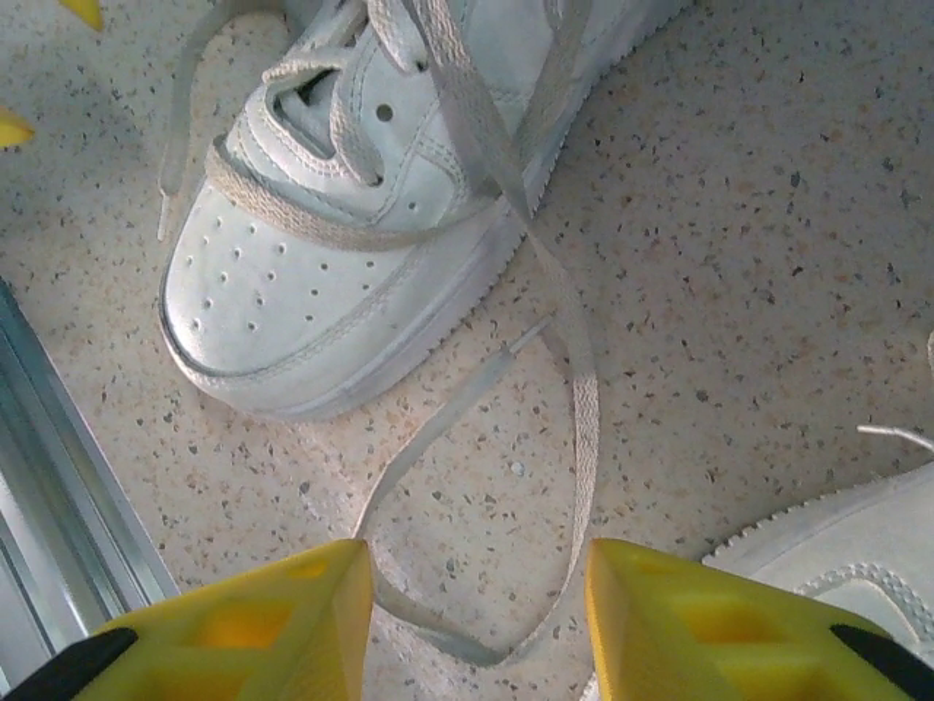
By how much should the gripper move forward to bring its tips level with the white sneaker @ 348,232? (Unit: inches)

2.8

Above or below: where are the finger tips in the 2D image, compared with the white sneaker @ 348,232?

below

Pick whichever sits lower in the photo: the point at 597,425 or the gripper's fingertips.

the gripper's fingertips

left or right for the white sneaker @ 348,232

left

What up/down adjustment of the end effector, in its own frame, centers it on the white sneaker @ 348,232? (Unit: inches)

up 1.5

